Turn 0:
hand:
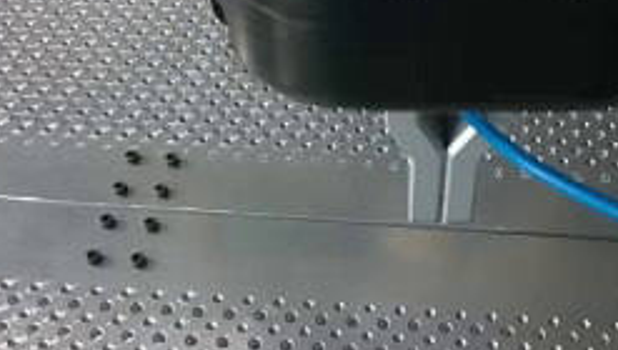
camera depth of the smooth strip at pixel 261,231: 541 millimeters.
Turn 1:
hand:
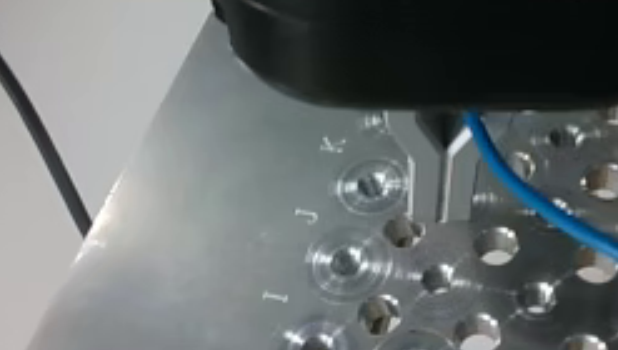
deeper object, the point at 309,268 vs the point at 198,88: The point at 198,88.
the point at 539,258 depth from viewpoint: 153 millimeters.
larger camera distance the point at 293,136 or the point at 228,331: The point at 293,136.
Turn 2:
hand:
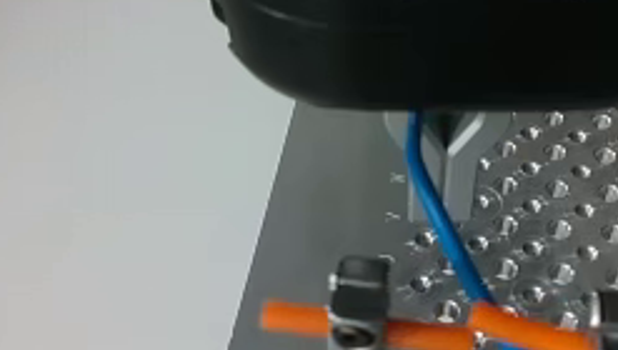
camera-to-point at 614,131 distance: 310 millimeters.
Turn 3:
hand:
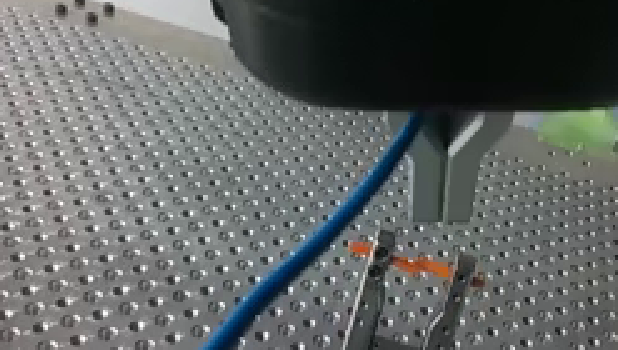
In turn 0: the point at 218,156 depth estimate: 589 millimeters.
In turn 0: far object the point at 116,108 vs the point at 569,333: The point at 116,108.
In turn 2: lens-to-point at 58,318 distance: 274 millimeters.
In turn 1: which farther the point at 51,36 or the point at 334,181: The point at 51,36.
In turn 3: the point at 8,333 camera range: 389 millimeters.
